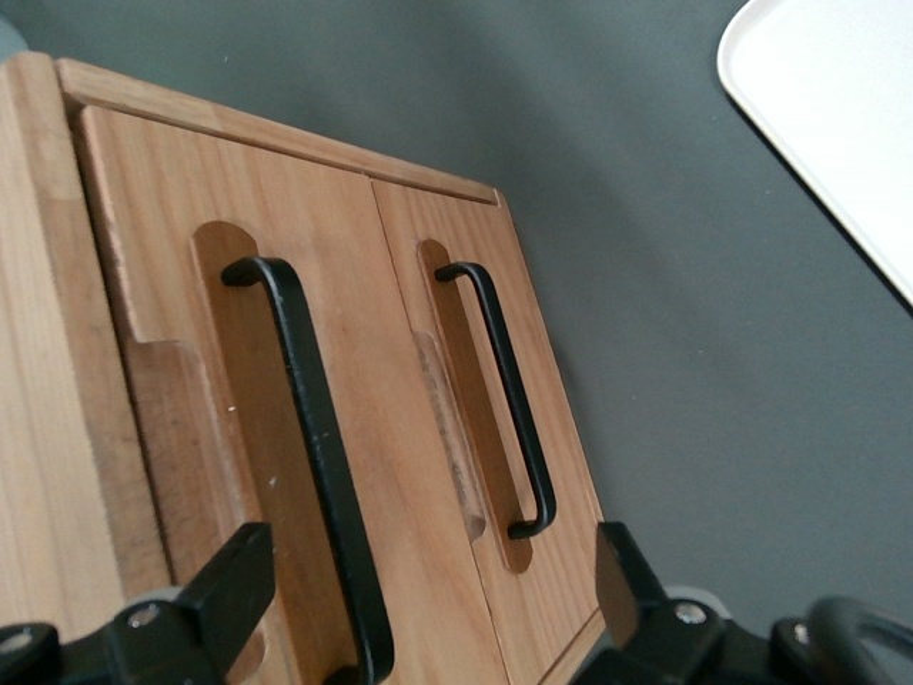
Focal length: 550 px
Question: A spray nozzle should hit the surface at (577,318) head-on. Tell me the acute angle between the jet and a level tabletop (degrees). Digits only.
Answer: 90

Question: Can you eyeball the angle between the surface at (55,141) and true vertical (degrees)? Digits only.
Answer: 5

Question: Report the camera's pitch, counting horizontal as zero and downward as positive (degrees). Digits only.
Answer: 55

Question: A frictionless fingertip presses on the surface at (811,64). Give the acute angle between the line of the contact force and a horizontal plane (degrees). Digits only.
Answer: 90

